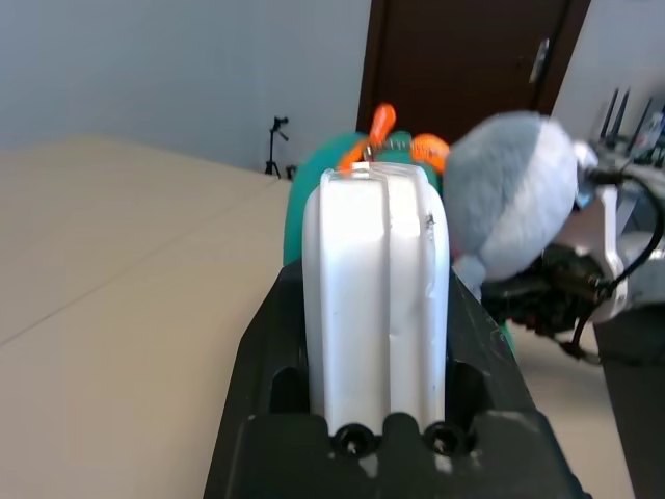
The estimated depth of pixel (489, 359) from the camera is 74 millimetres.
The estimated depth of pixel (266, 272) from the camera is 575 millimetres.
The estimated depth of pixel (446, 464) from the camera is 56 millimetres.
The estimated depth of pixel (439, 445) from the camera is 62 millimetres.
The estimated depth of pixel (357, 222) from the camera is 74 millimetres.
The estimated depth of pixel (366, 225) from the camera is 74 millimetres.
